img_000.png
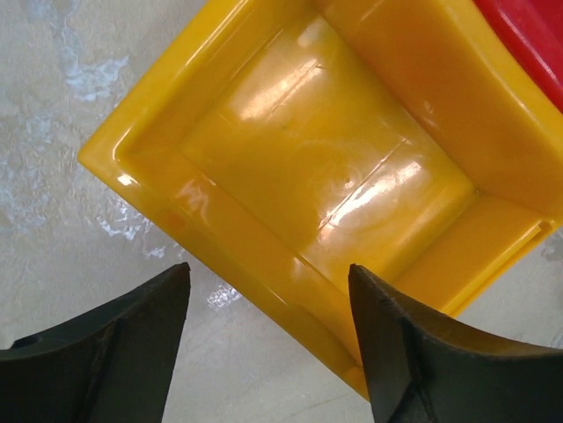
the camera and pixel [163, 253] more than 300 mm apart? No.
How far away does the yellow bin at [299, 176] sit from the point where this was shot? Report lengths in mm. 188
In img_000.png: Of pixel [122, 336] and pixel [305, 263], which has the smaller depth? pixel [122, 336]
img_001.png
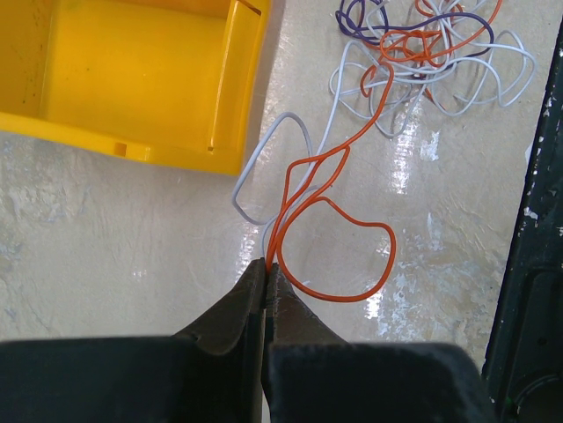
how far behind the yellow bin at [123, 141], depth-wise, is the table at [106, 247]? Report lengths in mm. 88
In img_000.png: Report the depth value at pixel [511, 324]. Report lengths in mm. 223
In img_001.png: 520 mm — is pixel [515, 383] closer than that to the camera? Yes.
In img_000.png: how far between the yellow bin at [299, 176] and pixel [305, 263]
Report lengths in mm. 50
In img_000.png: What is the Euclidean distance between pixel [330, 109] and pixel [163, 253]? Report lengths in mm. 122
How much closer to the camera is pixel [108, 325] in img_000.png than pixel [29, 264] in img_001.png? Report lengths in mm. 199
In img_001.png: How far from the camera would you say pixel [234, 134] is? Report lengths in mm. 222
